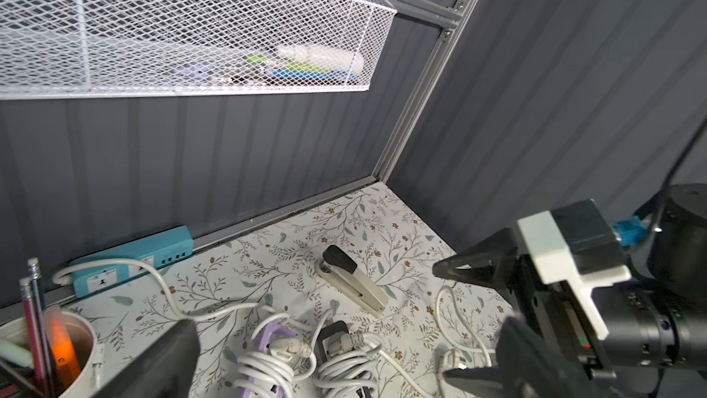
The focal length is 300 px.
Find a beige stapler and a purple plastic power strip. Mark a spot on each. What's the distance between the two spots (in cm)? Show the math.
Beige stapler: at (338, 269), depth ≈ 56.2 cm
Purple plastic power strip: at (272, 329), depth ≈ 42.3 cm
Offset across the image ≈ 9.5 cm
Depth offset = 56.2 - 42.3 = 13.9 cm
Distance = √(offset across the image² + depth offset²) = √(9.5² + 13.9²) = 16.8 cm
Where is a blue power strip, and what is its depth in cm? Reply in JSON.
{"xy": [167, 247], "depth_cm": 48.8}
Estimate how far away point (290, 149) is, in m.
0.61
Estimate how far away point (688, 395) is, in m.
0.56
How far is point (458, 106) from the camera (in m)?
0.76
